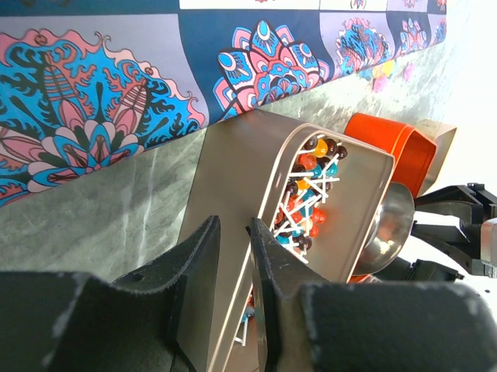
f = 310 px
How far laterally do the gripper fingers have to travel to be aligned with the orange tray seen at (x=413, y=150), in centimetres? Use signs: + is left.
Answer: -24.0
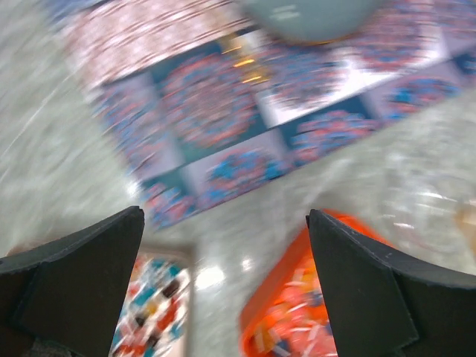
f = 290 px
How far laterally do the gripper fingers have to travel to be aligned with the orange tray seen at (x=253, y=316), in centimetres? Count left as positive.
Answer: -2.5
